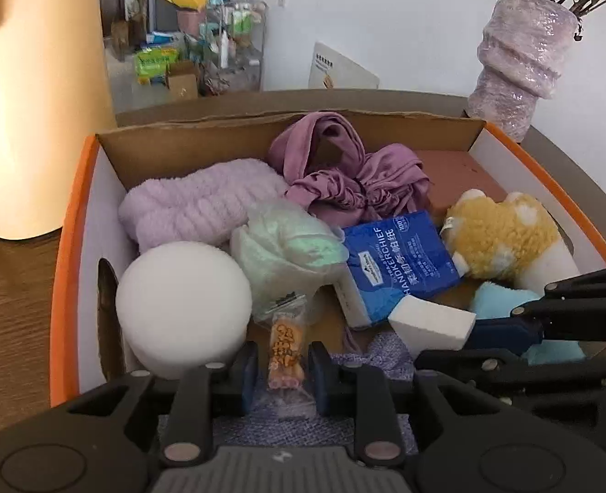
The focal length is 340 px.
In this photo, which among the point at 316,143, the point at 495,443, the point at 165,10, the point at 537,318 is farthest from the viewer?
the point at 165,10

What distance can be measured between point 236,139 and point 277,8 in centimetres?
166.5

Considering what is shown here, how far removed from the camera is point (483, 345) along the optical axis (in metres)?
0.156

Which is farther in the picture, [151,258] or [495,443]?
[151,258]

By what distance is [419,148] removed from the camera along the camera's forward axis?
285 millimetres

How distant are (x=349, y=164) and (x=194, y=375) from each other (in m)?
0.166

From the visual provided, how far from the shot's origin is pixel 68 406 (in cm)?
6.3

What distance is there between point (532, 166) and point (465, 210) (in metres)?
0.108

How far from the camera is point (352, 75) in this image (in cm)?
109.5

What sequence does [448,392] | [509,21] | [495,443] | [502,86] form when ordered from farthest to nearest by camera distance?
[502,86], [509,21], [448,392], [495,443]

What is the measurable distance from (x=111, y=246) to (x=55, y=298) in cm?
5.7

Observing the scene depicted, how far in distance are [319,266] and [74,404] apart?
11.5cm

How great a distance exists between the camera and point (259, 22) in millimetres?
1539

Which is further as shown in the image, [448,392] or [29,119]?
[29,119]

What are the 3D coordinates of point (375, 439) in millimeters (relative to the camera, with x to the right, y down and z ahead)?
(15, 39, 62)

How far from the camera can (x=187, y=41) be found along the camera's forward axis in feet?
6.477

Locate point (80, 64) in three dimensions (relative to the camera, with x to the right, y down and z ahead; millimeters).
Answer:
(-135, -116, 157)

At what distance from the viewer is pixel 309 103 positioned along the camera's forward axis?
0.389 meters

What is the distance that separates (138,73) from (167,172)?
2.499 m

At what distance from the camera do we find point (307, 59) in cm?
132.6

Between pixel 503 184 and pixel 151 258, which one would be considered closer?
pixel 151 258

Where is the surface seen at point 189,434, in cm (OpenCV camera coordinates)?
(-2.3, 3.9, 6.1)

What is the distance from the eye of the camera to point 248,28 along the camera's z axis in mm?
1506
